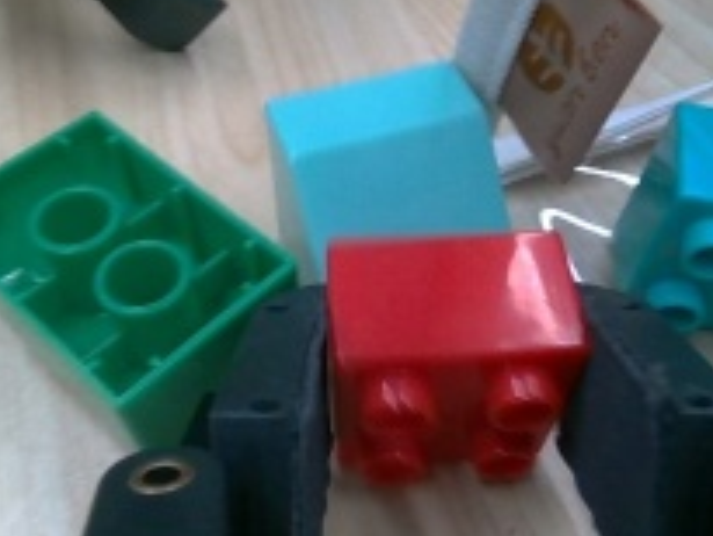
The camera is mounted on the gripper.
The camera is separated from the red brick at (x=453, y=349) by 7.7 cm.
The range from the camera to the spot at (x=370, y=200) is 10.8 cm.
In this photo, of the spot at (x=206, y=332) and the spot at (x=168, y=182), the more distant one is the spot at (x=168, y=182).
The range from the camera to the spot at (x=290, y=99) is 11.5 cm.
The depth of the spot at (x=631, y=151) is 15.1 cm.
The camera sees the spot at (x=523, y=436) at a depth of 8.6 cm.
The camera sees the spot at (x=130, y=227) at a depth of 11.3 cm.
